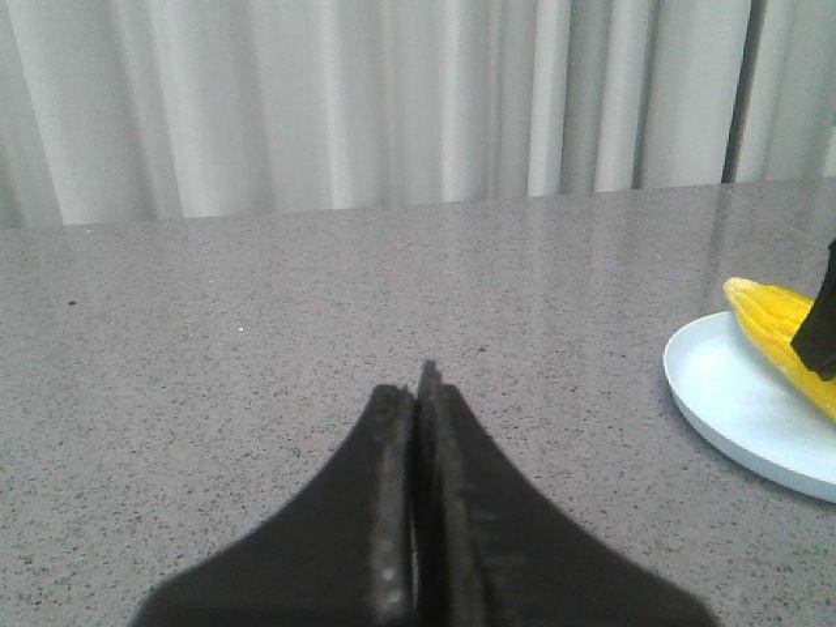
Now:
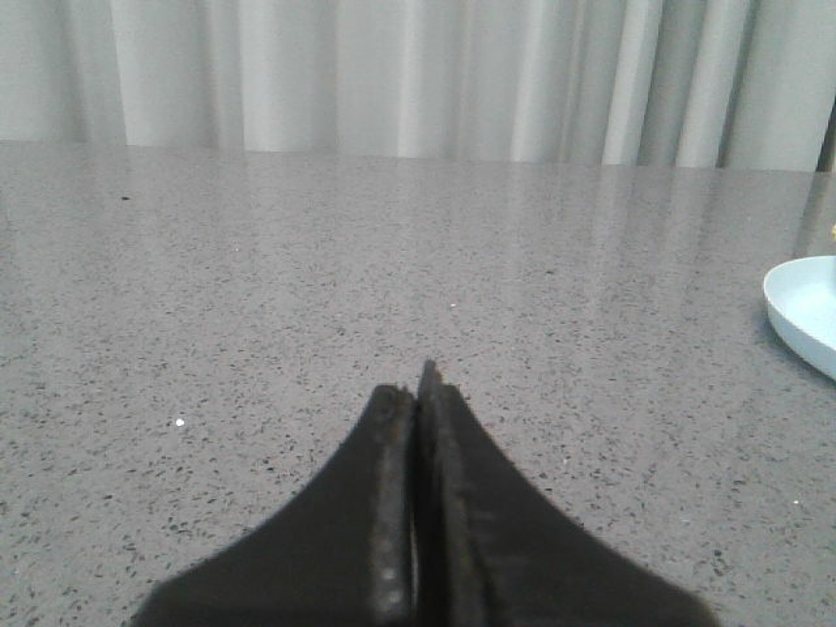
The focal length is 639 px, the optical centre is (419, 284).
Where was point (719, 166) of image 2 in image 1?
[634, 187]
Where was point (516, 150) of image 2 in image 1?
[446, 191]
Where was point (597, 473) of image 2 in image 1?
hidden
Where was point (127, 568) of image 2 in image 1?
out of view
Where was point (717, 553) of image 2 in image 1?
out of view
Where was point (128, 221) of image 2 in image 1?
[79, 331]
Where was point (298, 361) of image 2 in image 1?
[260, 490]
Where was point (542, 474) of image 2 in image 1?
hidden
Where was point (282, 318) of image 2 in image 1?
[241, 438]
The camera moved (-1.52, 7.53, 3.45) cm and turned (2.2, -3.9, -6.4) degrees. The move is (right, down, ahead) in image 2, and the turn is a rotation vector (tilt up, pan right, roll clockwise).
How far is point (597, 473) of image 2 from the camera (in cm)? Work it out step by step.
Same point in image 1: hidden, so can't triangulate
Depth by eye ≈ 23.7 cm
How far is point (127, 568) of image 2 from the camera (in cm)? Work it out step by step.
Same point in image 1: out of view, so can't triangulate
Depth by eye ≈ 19.0 cm
